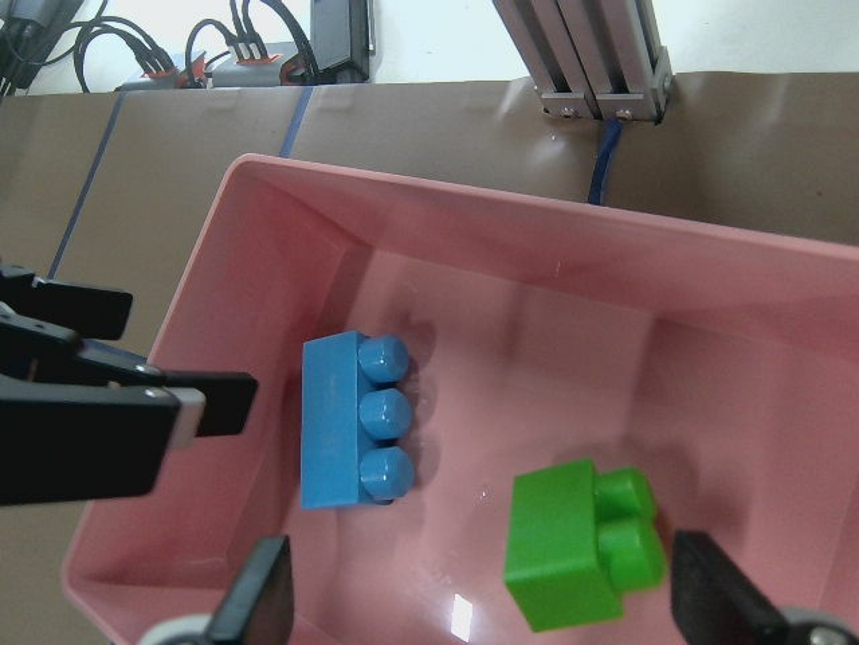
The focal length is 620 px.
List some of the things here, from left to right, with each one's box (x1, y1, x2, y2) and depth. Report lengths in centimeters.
1. pink plastic bin: [64, 156, 859, 645]; 29.0 cm
2. blue toy block: [301, 332, 415, 509]; 33.7 cm
3. green toy block: [505, 460, 666, 632]; 23.5 cm

